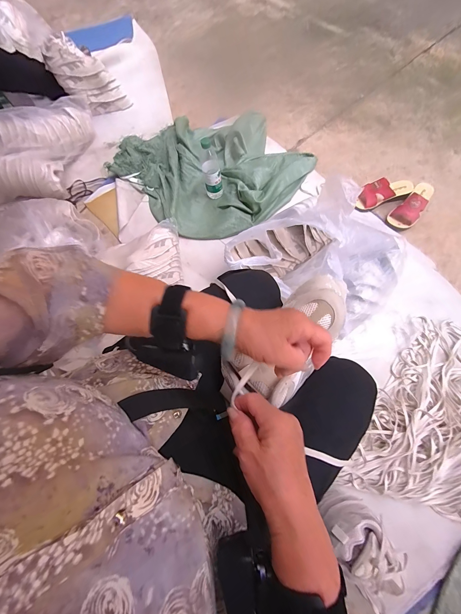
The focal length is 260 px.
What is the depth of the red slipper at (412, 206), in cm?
93.2
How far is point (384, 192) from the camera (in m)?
0.93
